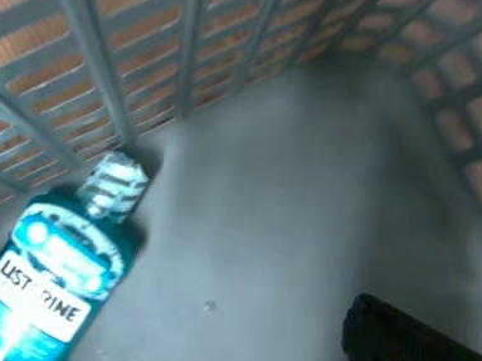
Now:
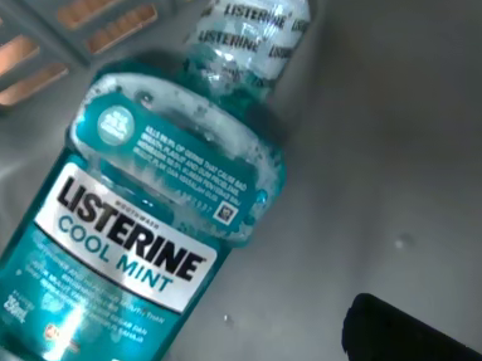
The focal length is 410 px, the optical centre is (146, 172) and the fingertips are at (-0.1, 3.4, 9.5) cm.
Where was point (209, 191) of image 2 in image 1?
[84, 271]
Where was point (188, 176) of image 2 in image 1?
[73, 263]
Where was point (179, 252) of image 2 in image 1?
[66, 305]
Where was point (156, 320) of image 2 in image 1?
[52, 346]
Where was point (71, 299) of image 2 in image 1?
[2, 332]
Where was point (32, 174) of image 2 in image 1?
out of view
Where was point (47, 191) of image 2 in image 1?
out of view
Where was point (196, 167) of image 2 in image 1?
[79, 258]
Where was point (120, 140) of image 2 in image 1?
[38, 241]
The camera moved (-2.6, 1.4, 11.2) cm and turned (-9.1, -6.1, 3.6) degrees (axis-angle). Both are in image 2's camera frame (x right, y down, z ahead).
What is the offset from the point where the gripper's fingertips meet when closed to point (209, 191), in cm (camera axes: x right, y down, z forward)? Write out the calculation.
Same point in image 1: (84, 271)
Lens distortion: small
Corrected for the turn = (84, 271) rotated by (9.1, 6.1, -3.6) degrees = (133, 206)
Disparity in x = 133 - 209 = -76 px
Pixels from centre = 133 - 146 = -13 px
Depth = (focal length * move right - pixels from centre * move ahead) / disparity = (410 * (-2.6) - (-13) * 11.2) / (-76) = (-1066 - (-145.6)) / (-76) = -920.4 / (-76) = 12.1 cm
Right of the camera = (x - centre x) * depth / focal length = (209 - 146) * 12.1 / 410 = 1.9 cm
Down from the camera = (y - centre y) * depth / focal length = (191 - 172) * 12.1 / 410 = 0.6 cm
Offset = (right, down, depth) - fingertips = (1.9, 0.6, 12.1) - (-0.1, 3.4, 9.5) = (2.0, -2.8, 2.6) cm
Would the fingertips close on that exact spot? no
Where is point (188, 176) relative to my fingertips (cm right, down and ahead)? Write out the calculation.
Same point in image 1: (73, 263)
Lens distortion: small
Corrected for the turn = (73, 263) rotated by (9.1, 6.1, -3.6) degrees = (122, 199)
Disparity in x = 122 - 188 = -66 px
Pixels from centre = 122 - 146 = -24 px
Depth = (focal length * move right - pixels from centre * move ahead) / disparity = (410 * (-2.6) - (-24) * 11.2) / (-66) = (-1066 - (-268.8)) / (-66) = -797.2 / (-66) = 12.1 cm
Right of the camera = (x - centre x) * depth / focal length = (188 - 146) * 12.1 / 410 = 1.2 cm
Down from the camera = (y - centre y) * depth / focal length = (176 - 172) * 12.1 / 410 = 0.1 cm
Offset = (right, down, depth) - fingertips = (1.2, 0.1, 12.1) - (-0.1, 3.4, 9.5) = (1.3, -3.3, 2.6) cm
Would the fingertips close on that exact spot? no
